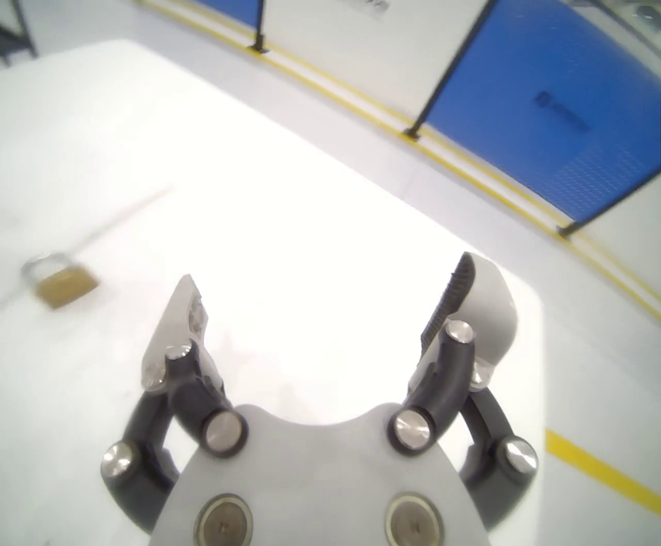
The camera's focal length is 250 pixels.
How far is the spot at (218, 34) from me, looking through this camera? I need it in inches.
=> Roughly 72.8 in from the viewpoint.
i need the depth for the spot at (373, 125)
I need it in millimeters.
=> Somewhere near 1793 mm.
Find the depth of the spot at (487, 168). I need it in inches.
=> The depth is 72.5 in.
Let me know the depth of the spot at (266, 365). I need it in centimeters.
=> Roughly 24.7 cm from the viewpoint.
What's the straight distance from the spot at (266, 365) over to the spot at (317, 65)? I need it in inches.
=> I get 92.5 in.
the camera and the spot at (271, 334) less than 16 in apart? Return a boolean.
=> True
